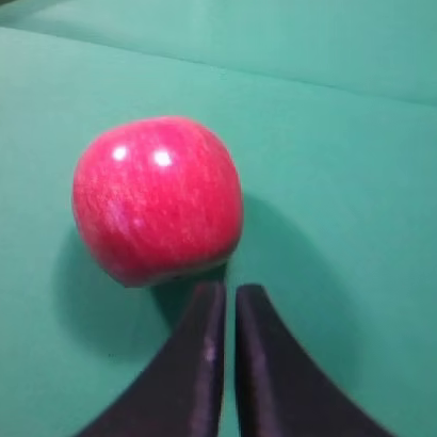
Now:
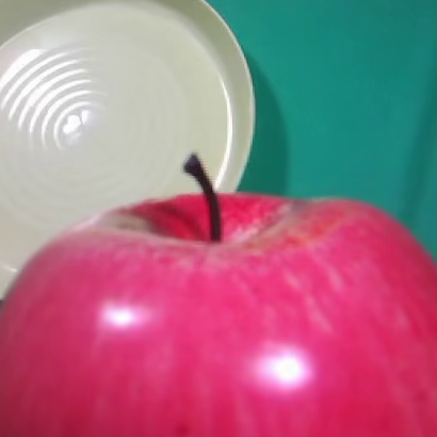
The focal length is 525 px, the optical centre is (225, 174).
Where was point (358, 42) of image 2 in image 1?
out of view
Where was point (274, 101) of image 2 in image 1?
out of view
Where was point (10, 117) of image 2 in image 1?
out of view
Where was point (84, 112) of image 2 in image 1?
out of view
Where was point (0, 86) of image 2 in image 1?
out of view
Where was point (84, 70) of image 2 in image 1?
out of view
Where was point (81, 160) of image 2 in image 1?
out of view
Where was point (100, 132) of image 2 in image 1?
out of view
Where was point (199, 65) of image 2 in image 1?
out of view
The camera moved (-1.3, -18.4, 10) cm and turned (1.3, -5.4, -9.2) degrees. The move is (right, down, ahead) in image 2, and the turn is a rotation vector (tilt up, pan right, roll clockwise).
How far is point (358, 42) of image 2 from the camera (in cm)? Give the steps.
In image 1: out of view, so can't triangulate
Depth: about 28.6 cm
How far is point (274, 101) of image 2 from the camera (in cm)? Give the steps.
In image 1: out of view, so can't triangulate
Depth: about 27.9 cm
